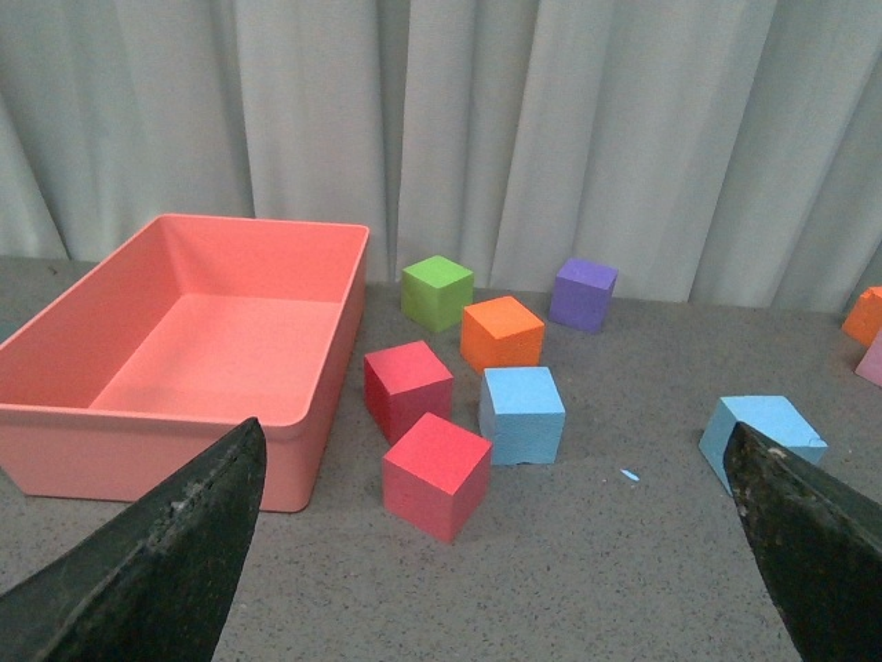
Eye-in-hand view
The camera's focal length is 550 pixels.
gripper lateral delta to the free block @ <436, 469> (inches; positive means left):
0.4
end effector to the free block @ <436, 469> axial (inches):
8.4
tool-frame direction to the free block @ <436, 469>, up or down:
down
